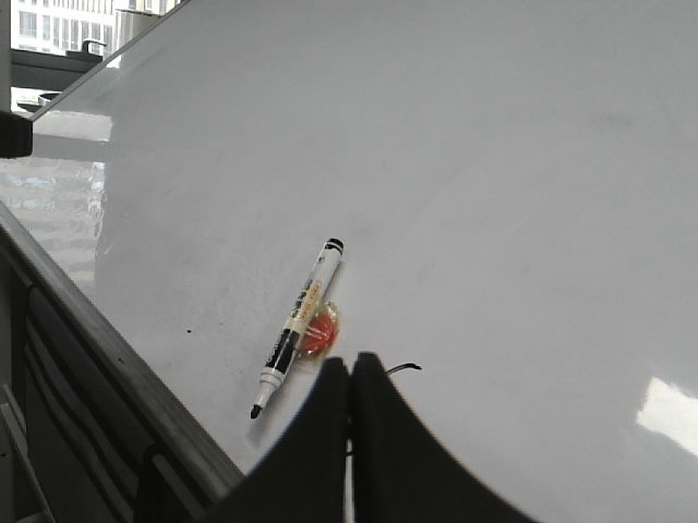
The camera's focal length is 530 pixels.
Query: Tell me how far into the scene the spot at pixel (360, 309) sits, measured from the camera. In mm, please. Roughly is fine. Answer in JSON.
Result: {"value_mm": 370}
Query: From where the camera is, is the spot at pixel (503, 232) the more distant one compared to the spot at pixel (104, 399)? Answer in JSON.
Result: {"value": false}
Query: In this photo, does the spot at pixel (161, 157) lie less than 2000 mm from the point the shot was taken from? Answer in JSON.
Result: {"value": true}
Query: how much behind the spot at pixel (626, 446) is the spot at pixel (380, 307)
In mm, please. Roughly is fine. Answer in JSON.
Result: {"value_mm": 104}
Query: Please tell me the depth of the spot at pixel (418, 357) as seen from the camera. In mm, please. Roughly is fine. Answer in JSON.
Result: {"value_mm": 331}
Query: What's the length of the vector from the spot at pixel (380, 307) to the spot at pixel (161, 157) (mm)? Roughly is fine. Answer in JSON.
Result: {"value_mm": 371}
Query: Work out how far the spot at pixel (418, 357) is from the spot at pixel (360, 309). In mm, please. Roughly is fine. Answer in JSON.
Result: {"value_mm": 59}
